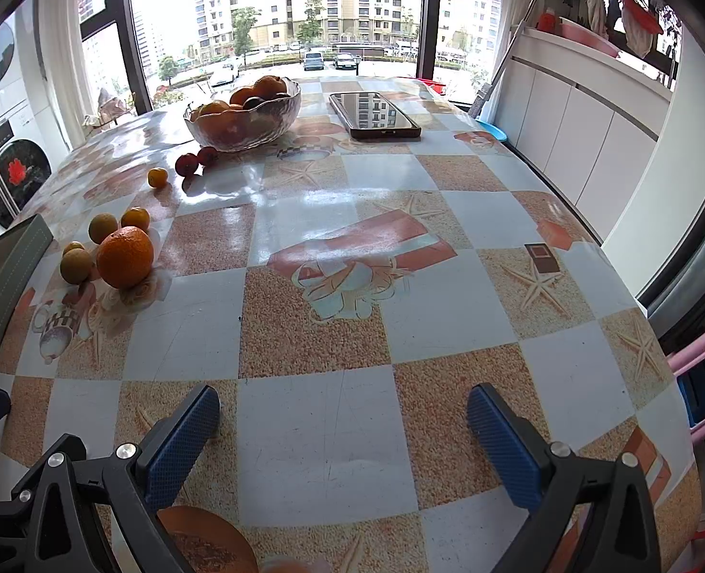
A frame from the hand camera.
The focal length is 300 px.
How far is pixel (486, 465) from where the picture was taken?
0.092 m.
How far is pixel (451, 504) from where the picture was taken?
0.083 m.
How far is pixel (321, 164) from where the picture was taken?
0.228 m.
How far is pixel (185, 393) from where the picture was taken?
0.108 m.
